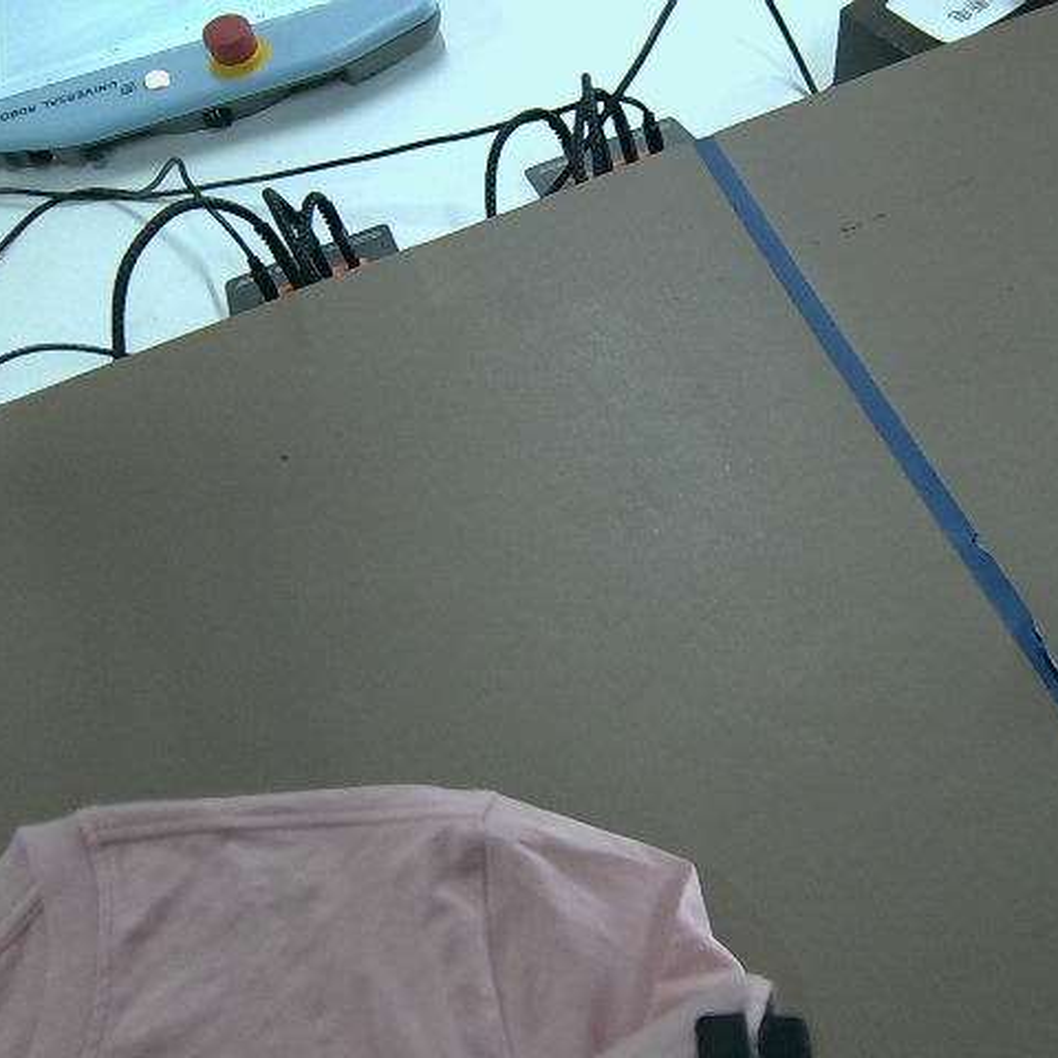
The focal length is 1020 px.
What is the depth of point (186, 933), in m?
0.314
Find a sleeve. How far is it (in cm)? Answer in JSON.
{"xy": [600, 942], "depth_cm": 30.2}
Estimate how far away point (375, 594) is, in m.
0.366
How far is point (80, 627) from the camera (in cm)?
36.5
